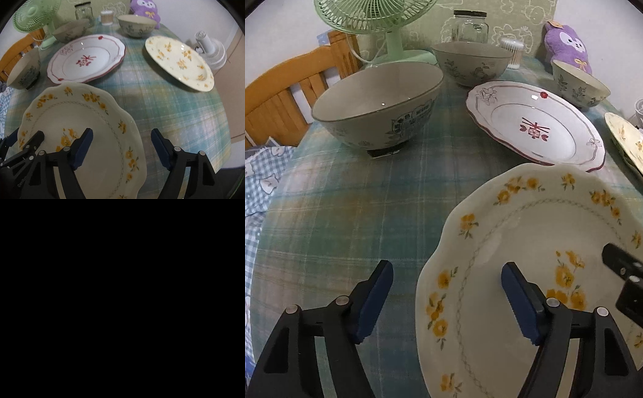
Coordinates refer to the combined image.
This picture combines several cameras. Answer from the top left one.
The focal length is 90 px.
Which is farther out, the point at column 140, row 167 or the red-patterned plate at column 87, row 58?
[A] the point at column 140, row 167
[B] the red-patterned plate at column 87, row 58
[B]
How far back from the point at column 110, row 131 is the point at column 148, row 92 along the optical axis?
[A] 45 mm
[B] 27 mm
[A]
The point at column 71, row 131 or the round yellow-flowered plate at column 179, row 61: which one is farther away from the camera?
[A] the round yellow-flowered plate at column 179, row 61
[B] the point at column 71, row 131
[A]
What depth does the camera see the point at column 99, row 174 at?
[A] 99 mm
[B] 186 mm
[A]
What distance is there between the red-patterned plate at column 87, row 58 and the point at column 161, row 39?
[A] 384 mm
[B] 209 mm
[B]
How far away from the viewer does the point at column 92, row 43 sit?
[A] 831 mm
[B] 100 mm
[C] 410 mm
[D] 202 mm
[D]
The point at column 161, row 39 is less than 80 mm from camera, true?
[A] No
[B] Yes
[A]
